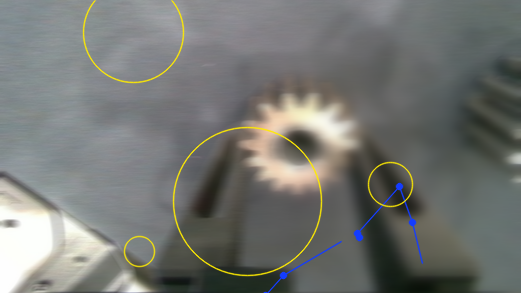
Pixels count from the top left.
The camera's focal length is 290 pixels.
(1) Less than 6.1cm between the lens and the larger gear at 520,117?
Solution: no
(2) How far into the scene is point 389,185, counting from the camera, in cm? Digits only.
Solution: 9.2
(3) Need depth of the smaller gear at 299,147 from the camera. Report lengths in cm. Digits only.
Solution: 10.7
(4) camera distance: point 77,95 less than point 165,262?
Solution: no
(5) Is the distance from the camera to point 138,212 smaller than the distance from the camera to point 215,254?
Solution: no
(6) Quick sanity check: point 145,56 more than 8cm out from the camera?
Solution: yes
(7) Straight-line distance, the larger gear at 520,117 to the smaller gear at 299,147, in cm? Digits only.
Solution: 7.5
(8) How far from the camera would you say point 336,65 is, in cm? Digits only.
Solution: 10.9
